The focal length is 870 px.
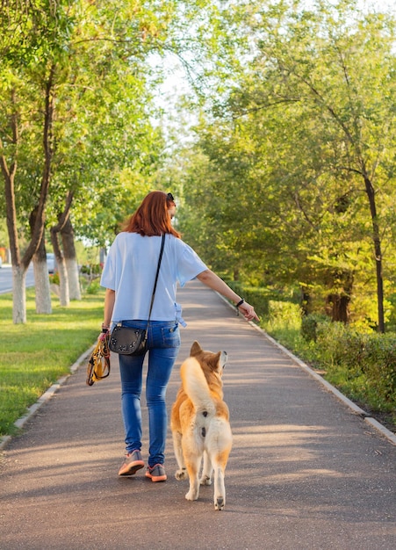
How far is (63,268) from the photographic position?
30719 millimetres

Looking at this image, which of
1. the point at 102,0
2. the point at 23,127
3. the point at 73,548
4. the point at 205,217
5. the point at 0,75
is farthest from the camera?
the point at 205,217

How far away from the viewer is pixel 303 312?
29.5 meters

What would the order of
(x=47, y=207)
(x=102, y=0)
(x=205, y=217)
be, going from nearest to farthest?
(x=102, y=0) → (x=47, y=207) → (x=205, y=217)

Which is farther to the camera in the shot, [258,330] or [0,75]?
[258,330]

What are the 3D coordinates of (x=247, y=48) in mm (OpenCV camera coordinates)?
(1217, -5594, 21484)

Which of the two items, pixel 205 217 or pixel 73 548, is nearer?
pixel 73 548

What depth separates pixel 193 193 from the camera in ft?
134

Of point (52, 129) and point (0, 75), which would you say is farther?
point (52, 129)

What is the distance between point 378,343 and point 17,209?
51.4 feet

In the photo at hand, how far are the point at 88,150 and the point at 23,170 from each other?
233 cm

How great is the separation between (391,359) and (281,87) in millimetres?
11907

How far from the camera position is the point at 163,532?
4.93 m

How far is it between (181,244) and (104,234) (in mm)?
33306

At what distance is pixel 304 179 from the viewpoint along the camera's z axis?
2214cm

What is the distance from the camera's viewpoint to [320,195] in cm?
2453

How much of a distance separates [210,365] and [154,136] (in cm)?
2539

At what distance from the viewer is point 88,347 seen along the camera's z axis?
1762 cm

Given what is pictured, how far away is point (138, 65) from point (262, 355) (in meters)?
10.7

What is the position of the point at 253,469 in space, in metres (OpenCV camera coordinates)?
(0.42, 1.46, 6.53)

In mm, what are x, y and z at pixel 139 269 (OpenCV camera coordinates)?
(-405, -39, 5984)

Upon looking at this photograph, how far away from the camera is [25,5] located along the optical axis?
10.7 metres

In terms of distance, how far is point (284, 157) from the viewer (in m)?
24.0
